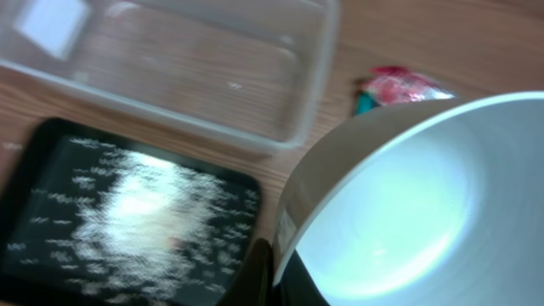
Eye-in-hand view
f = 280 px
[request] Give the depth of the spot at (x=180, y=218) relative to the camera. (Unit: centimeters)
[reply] about 32.8 cm
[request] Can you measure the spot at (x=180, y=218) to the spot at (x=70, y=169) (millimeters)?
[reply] about 146 mm
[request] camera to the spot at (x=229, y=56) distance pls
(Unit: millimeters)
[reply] about 380 mm
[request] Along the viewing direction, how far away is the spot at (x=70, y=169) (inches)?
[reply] about 12.9 in
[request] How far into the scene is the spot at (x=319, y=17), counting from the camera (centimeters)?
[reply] about 40.6 cm
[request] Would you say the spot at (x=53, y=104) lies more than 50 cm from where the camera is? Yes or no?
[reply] no
